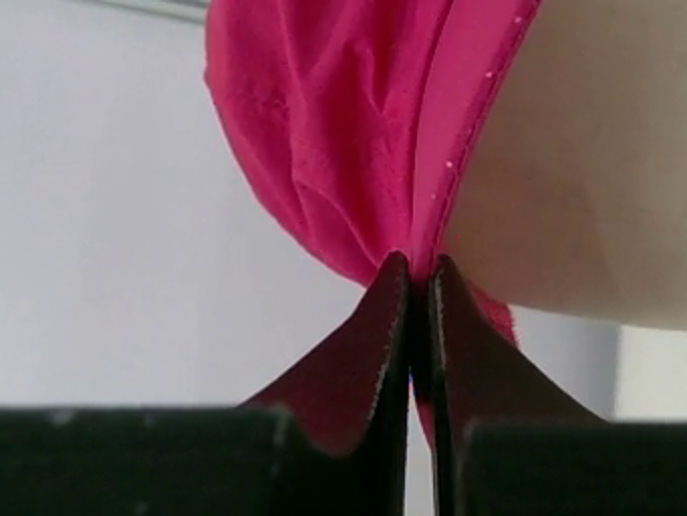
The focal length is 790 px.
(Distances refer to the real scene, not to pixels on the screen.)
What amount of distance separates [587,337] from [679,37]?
29.63 inches

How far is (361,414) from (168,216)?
0.788m

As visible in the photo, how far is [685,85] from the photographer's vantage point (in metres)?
0.199

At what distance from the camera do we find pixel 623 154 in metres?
0.203

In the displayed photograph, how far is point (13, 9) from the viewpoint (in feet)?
2.697

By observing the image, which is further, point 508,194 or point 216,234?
point 216,234

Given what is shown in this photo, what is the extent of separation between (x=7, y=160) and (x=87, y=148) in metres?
0.076

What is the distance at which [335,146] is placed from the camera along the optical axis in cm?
18.0

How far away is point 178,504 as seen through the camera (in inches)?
1.35

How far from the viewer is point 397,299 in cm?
11.6

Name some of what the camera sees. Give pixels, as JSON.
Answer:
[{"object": "cap", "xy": [363, 9]}]

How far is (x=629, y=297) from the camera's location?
220mm

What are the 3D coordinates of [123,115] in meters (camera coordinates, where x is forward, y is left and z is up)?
(0.838, 0.227, 0.149)

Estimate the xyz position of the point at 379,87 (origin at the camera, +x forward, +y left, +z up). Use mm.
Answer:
(174, -8, 38)

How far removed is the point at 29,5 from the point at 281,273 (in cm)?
38.0

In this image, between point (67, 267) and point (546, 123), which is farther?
point (67, 267)

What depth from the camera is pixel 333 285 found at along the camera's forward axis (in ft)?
2.852

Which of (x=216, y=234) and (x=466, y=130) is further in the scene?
(x=216, y=234)
